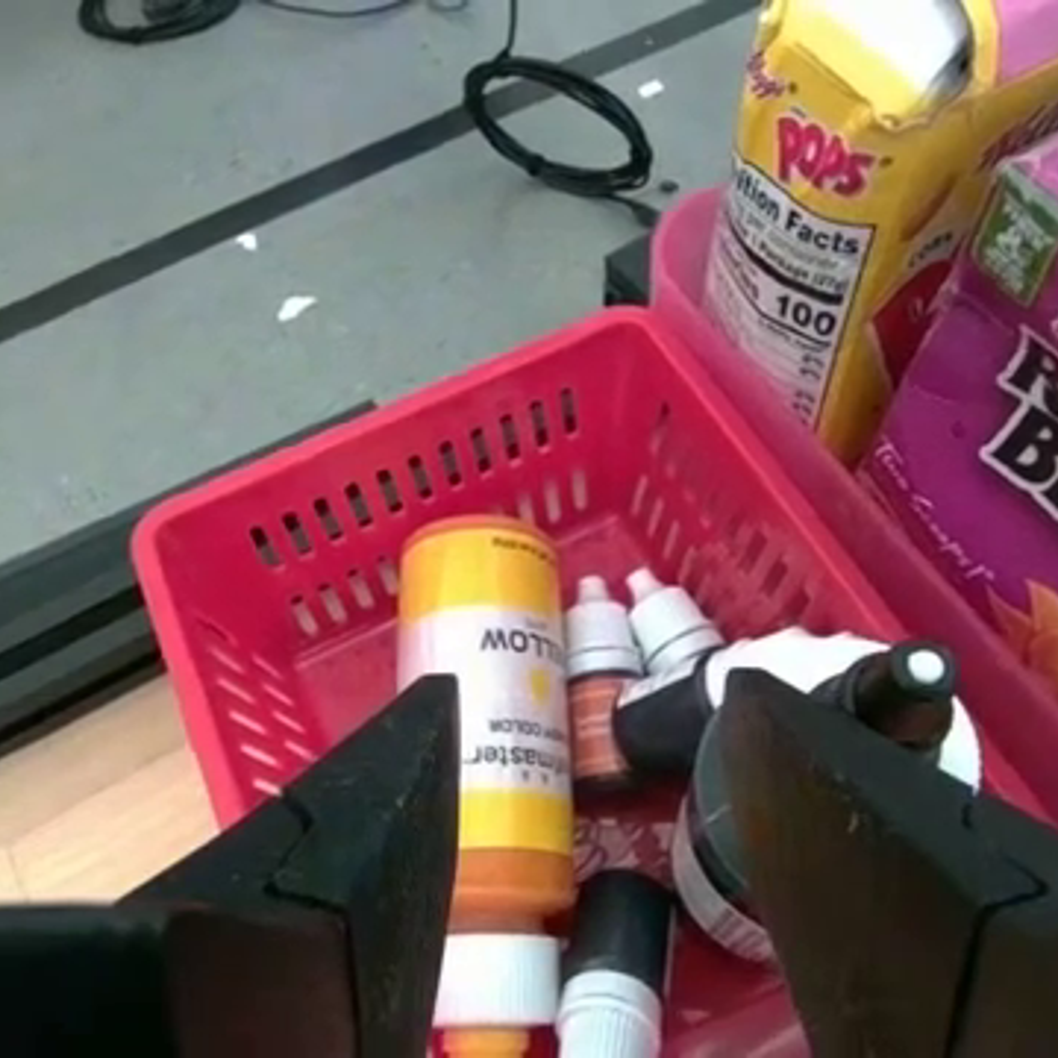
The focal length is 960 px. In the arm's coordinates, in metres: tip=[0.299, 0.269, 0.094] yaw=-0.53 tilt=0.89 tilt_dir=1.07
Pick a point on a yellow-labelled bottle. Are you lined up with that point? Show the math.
Yellow-labelled bottle: pixel (480, 586)
Spot straight below the gripper: (575, 844)
Offset right in the image ≈ -0.017 m
Offset up in the image ≈ 0.048 m
Image right, in the arm's axes = (cos(yaw), sin(yaw)) = (cos(-0.53), sin(-0.53)) = (0.863, -0.506)
Image up, in the arm's axes = (-sin(yaw), cos(yaw)) = (0.506, 0.863)
Move = offset right × image right + offset up × image up = -0.017 × (0.863, -0.506) + 0.048 × (0.506, 0.863) = (0.010, 0.050) m
New position = tip + move = (0.299, 0.269) + (0.010, 0.050) = (0.309, 0.319) m
Distance to move = √(0.010² + 0.050²) = 0.051 m
Lined up (within 0.02 m)? 0.051 ≥ 0.02, so no
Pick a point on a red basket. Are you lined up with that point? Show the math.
Red basket: pixel (586, 436)
Spot straight below the gripper: (575, 844)
Offset right in the image ≈ 0.005 m
Offset up in the image ≈ 0.086 m
Image right, in the arm's axes = (cos(yaw), sin(yaw)) = (cos(-0.53), sin(-0.53)) = (0.863, -0.506)
Image up, in the arm's axes = (-sin(yaw), cos(yaw)) = (0.506, 0.863)
Move = offset right × image right + offset up × image up = 0.005 × (0.863, -0.506) + 0.086 × (0.506, 0.863) = (0.048, 0.072) m
New position = tip + move = (0.299, 0.269) + (0.048, 0.072) = (0.347, 0.341) m
Distance to move = √(0.048² + 0.072²) = 0.087 m
Lined up (within 0.02 m)? 0.087 ≥ 0.02, so no
